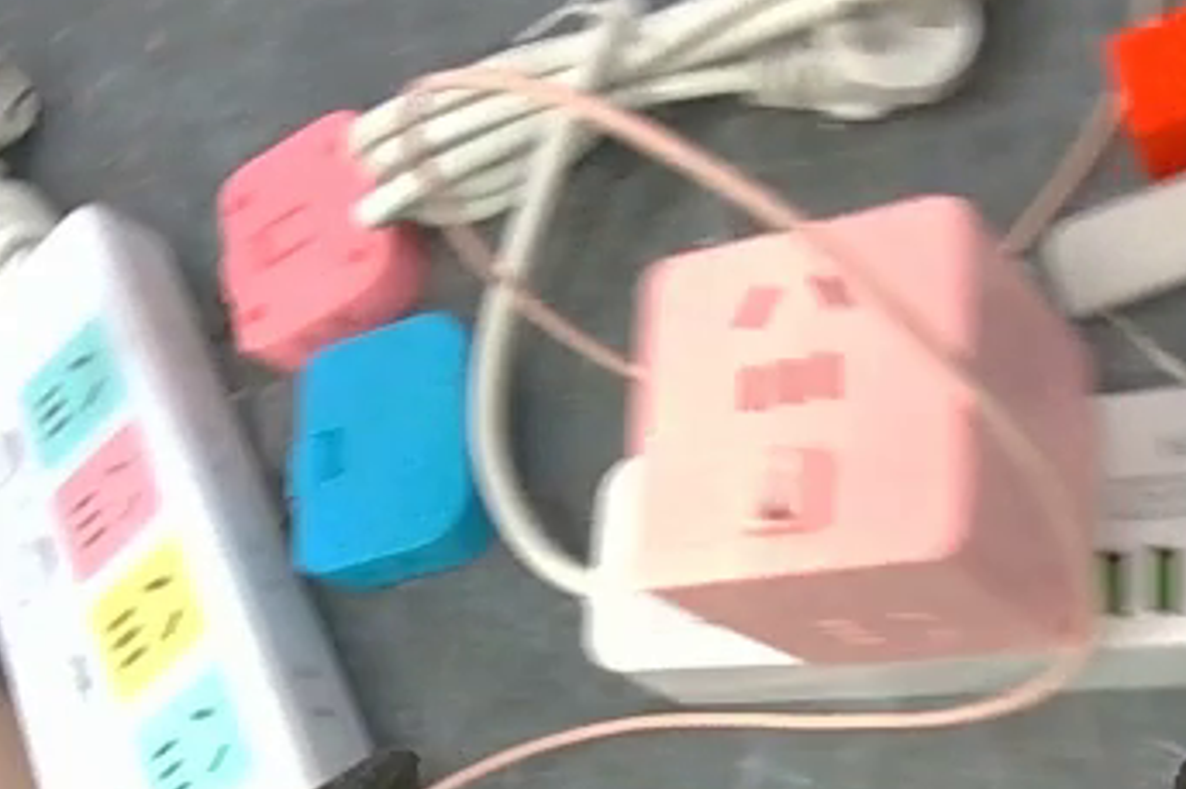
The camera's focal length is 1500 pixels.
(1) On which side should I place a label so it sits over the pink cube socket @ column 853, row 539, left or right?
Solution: right
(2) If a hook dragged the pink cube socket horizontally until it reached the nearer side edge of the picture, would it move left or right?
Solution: right
